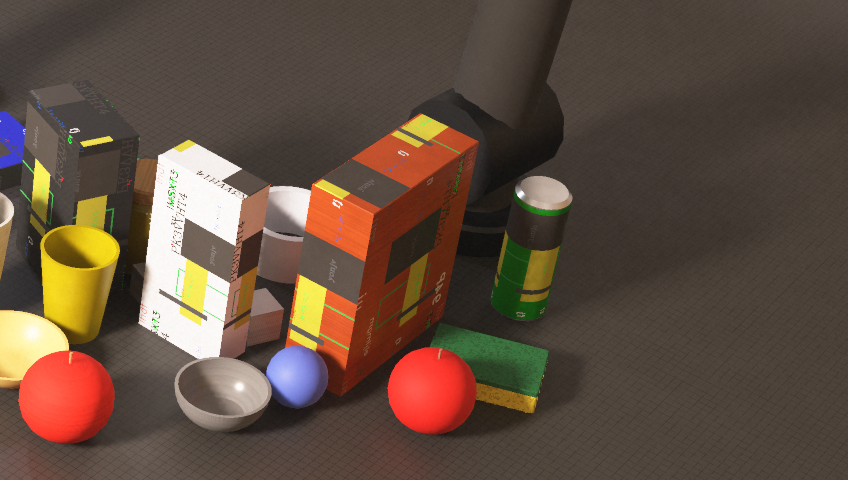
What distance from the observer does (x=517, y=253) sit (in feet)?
7.096

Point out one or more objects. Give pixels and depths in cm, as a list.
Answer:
- bowl (222, 393): 203.5 cm
- can (531, 248): 215.4 cm

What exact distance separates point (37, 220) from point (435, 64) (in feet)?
1.991

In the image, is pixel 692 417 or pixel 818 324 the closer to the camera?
pixel 692 417

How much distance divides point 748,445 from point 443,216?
0.341 m

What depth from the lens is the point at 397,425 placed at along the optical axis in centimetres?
204.8

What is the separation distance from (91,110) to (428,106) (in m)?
0.339

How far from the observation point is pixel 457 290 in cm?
223.1

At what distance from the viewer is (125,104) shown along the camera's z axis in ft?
7.893

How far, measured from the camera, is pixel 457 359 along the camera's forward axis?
2.027 m

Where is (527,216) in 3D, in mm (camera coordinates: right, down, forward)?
(94, -21, 2139)

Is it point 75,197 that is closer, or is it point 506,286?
point 75,197

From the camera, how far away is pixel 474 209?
2.281 m

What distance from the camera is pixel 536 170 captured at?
243.1 centimetres

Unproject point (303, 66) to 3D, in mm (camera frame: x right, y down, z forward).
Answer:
(-129, -186, 2528)

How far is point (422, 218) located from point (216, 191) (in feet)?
0.613

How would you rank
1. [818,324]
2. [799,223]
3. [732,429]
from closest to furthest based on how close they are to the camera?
[732,429], [818,324], [799,223]

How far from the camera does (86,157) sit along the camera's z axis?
2029 millimetres
